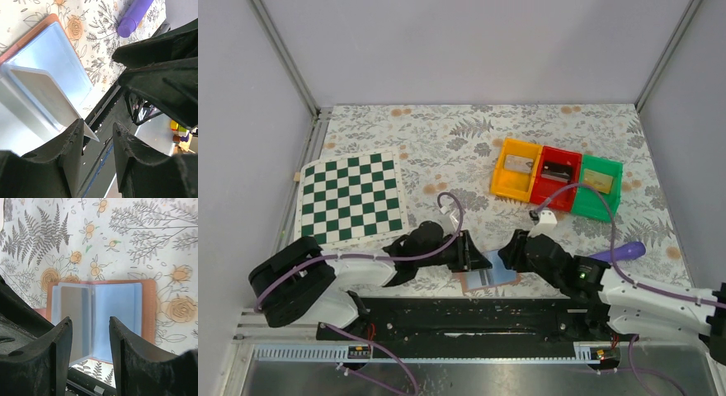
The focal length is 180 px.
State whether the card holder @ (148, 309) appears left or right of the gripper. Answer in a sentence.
With respect to the fingers, the card holder @ (148, 309) is located on the right.
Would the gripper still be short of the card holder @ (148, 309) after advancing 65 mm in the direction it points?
No.
